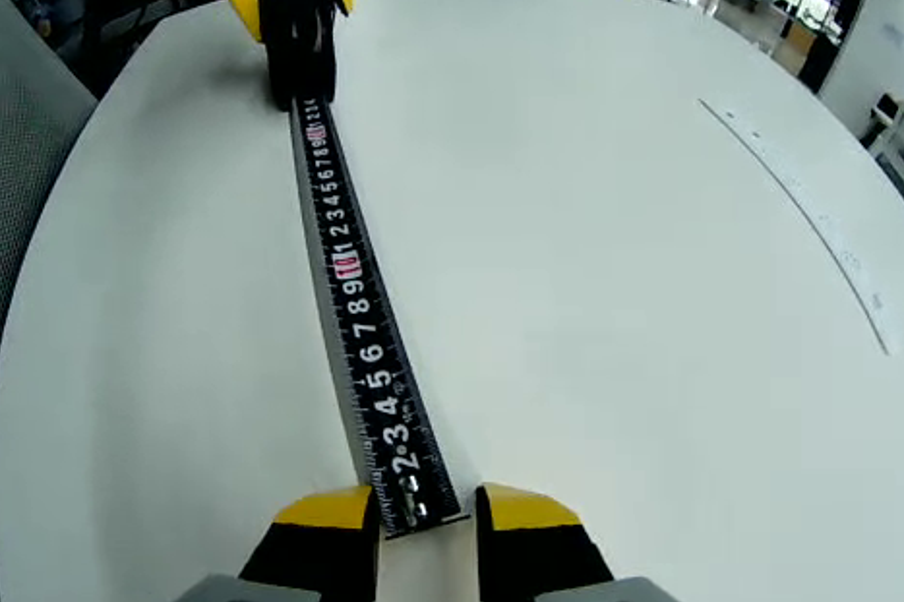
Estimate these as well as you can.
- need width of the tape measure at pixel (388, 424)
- Approx. 1.0 inches.
